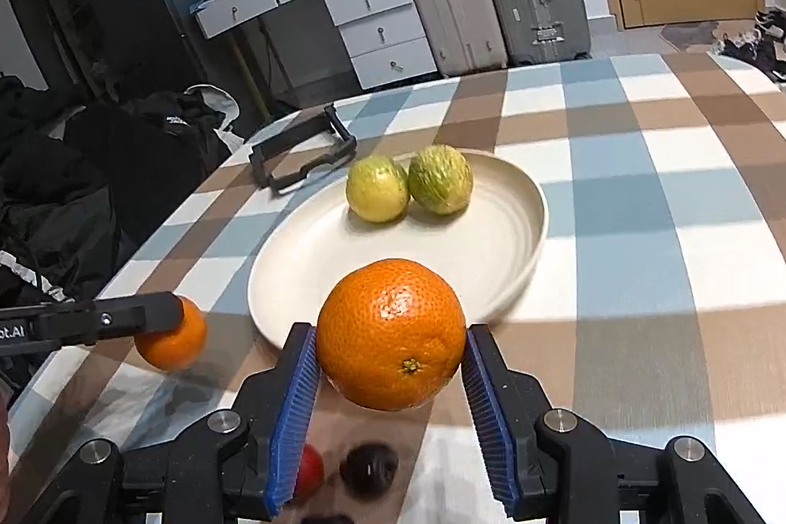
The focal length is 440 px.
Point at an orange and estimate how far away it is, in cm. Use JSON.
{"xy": [390, 325], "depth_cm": 11.0}
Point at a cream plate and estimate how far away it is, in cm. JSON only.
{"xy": [483, 250], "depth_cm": 27.2}
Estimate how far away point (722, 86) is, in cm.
33.7
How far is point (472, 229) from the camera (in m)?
0.291
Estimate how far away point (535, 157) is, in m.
0.344
